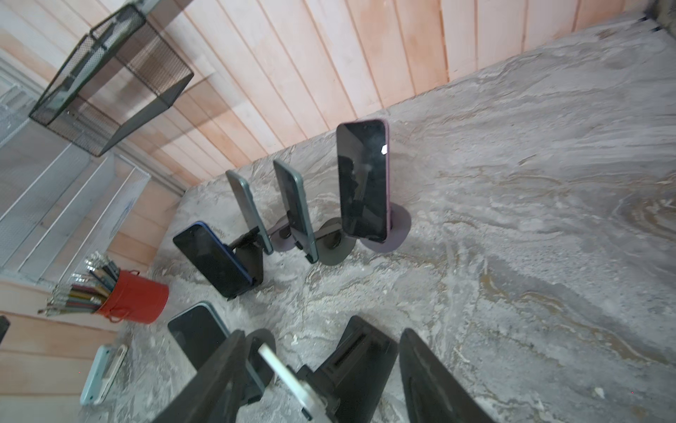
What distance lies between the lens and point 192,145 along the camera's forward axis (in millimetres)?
731

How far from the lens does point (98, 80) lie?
59.3 centimetres

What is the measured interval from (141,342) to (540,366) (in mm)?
726

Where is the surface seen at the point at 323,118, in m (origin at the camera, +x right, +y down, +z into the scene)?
(0.005, -0.209, 0.595)

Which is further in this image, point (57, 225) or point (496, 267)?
point (57, 225)

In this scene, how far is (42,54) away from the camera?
0.547 meters

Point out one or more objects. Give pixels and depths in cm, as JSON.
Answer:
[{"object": "black stand", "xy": [362, 351], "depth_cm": 26.7}]

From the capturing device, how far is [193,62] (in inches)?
20.98

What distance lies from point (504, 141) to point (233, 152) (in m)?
0.665

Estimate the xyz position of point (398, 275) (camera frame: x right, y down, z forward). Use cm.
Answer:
(10.8, 8.9, 33.0)

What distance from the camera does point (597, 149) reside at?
28.5 centimetres

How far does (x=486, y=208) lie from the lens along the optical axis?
0.315 metres

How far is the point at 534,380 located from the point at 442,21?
19.47 inches

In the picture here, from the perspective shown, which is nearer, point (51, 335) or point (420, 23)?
point (420, 23)

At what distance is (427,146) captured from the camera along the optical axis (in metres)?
0.414

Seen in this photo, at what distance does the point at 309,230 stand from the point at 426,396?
261mm

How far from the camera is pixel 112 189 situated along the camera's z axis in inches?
28.10

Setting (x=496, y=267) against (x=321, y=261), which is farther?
(x=321, y=261)
